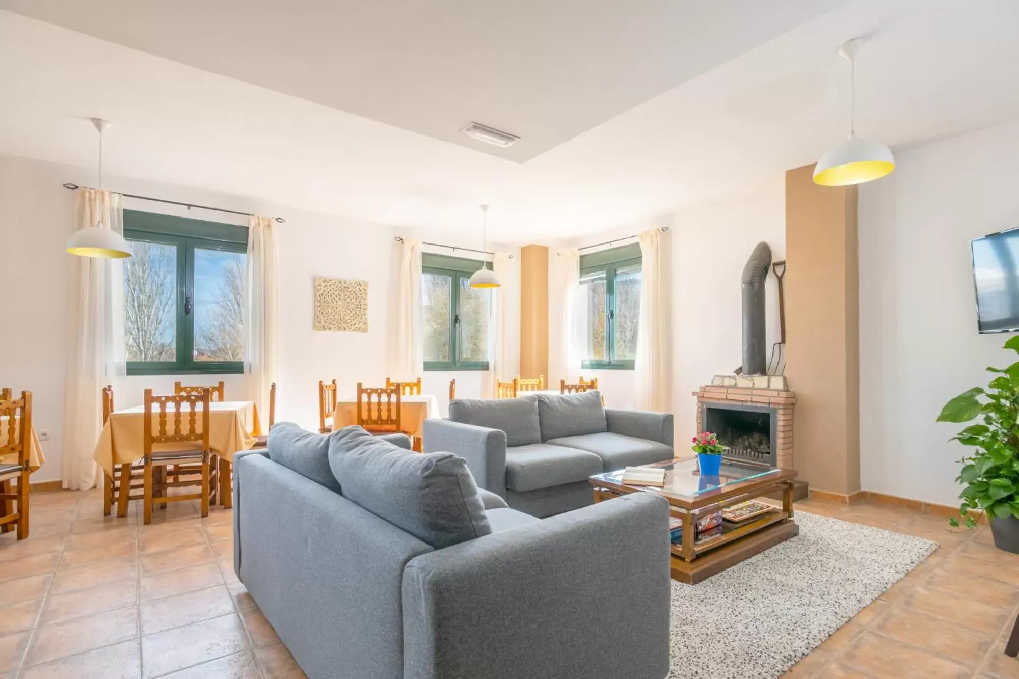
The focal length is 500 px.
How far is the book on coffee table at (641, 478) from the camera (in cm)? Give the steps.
Edge pixels: (622, 474), (665, 478)
Physical size ≈ 23.8 cm
Size in pixels = √((665 − 622)² + (478 − 474)²) = 43 px
Depth = focal length × physical size ÷ size in pixels = 500 × 23.8 ÷ 43 = 276.7 cm
